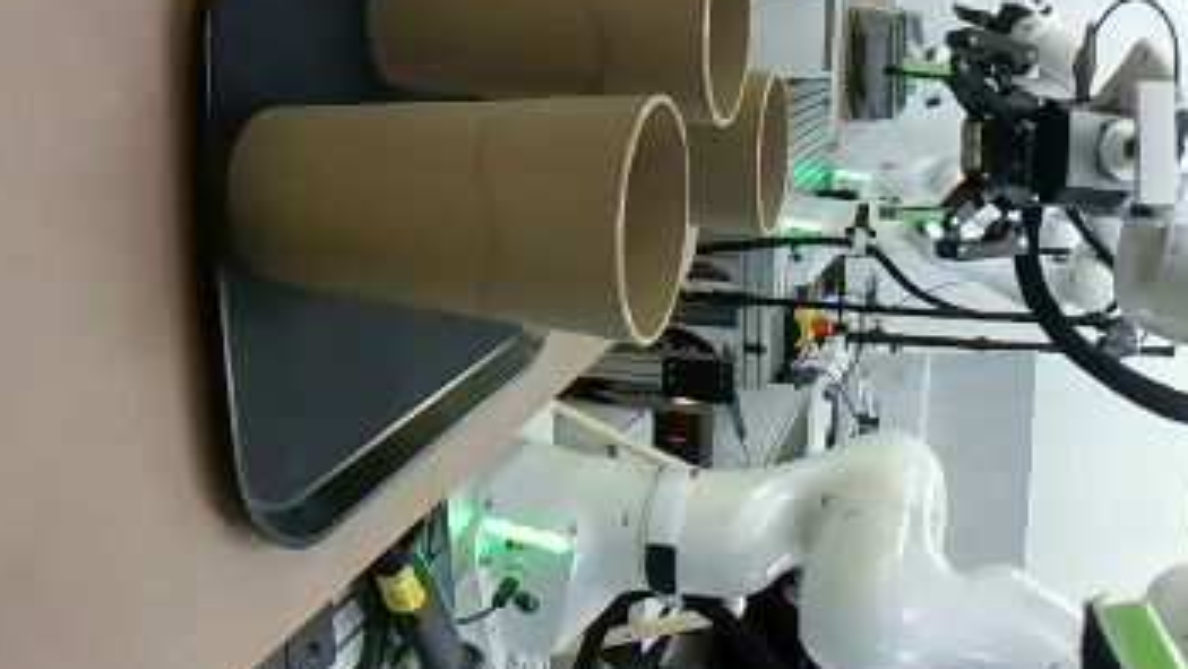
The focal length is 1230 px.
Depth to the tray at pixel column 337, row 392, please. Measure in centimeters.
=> 50.8 centimeters from the camera.
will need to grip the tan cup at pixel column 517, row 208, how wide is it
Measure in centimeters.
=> Something like 7.1 centimeters.
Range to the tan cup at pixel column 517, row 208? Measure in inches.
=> About 15.3 inches.
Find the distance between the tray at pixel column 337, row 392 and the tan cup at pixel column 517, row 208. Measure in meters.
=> Estimated: 0.180 meters.
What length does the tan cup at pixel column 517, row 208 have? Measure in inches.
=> It comes to about 6.7 inches.
